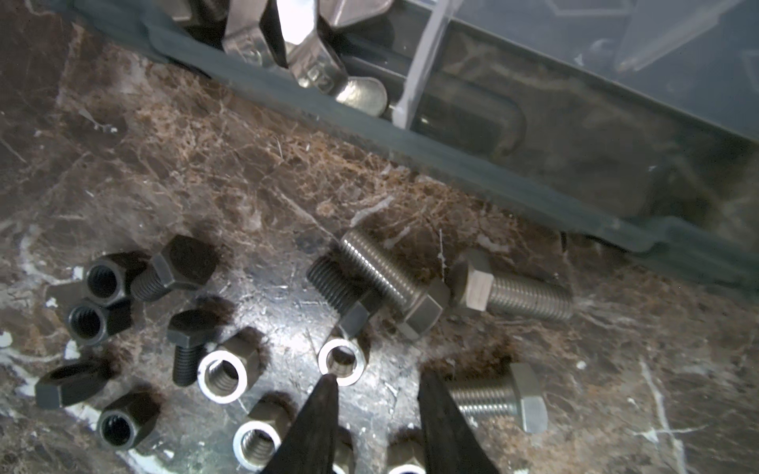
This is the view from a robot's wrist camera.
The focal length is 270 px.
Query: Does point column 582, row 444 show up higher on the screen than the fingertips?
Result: No.
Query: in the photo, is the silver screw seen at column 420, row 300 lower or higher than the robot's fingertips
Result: Higher.
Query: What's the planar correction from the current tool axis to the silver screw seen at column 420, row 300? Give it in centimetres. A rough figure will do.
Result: Right by 2cm, up by 2cm.
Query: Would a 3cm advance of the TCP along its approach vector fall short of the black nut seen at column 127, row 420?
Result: No.
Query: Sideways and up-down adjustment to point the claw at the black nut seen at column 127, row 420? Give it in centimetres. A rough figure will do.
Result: Left by 12cm, down by 4cm.
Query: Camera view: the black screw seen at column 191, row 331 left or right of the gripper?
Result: Left.
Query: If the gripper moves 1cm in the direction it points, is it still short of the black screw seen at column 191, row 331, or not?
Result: Yes.
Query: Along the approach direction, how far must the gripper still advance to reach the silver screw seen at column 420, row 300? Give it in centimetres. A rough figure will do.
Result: 2cm.
